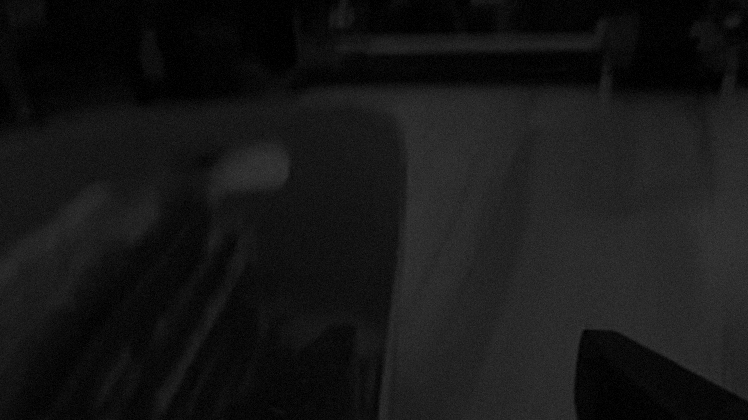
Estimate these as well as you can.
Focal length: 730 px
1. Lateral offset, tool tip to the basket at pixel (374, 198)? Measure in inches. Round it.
1 in to the left.
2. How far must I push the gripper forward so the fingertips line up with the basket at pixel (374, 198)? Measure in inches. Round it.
10 in.
